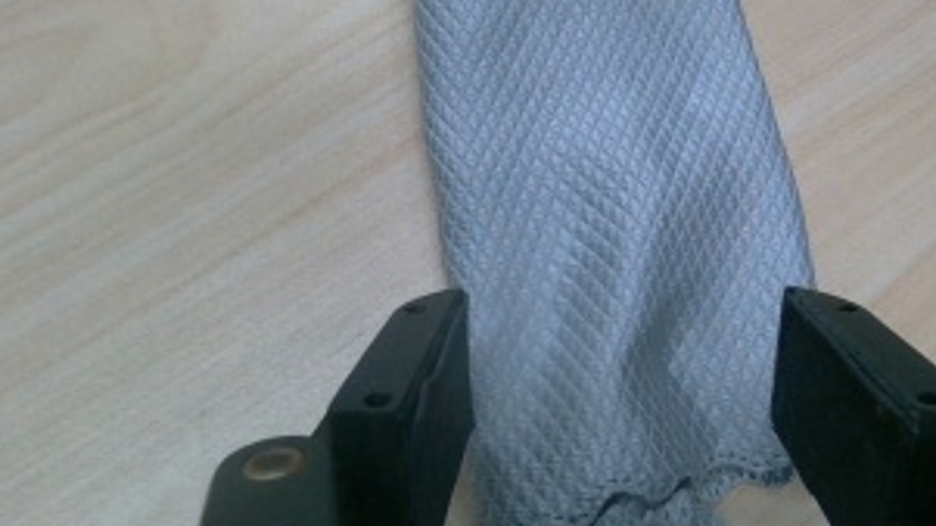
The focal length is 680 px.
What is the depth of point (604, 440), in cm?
11.1
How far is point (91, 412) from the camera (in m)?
0.118
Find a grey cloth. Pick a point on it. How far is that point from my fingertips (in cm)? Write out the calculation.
Where the fingertips would meet: pixel (617, 343), depth: about 11.4 cm
Grey cloth: pixel (626, 238), depth: about 12.5 cm
Ahead = object depth - fingertip depth = 12.5 - 11.4 = 1.1 cm
Right of the fingertips: about 0.3 cm
Down from the fingertips: about -1.9 cm
Total distance = sqrt(ahead^2 + right^2 + down^2) = sqrt(1.1^2 + 0.3^2 + (-1.9)^2) = 2.2 cm
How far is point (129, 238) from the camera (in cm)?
13.0
